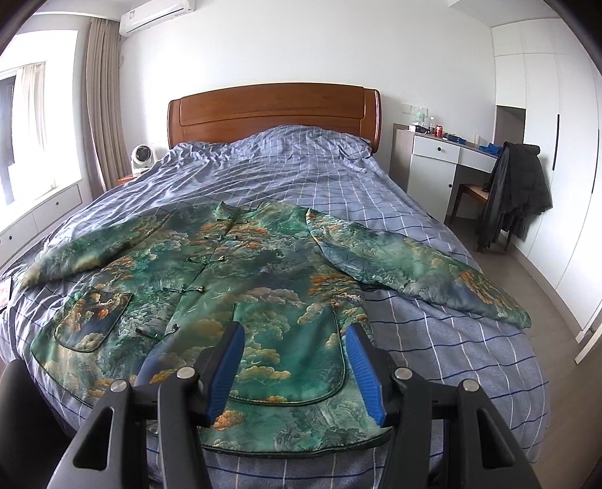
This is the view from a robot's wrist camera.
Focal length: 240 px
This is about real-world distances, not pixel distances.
The distance separating pixel (349, 253) and pixel (322, 217) is roughly 15.6 cm.
From where the picture was taken, pixel (120, 252) is about 44.7 cm away.
From the look of it, pixel (144, 366) is 21.5 cm from the camera.
Pixel (349, 253) has a depth from the camera of 43.7 cm.
Between pixel (154, 97) and pixel (322, 217), the one that comes first in depth is pixel (322, 217).
Pixel (179, 113) lies at roughly 172.0 cm from the camera.
As the crow flies, pixel (179, 113) to pixel (144, 366) is 219.5 cm.
Measured from the camera, pixel (391, 144) is 191.8 cm away.
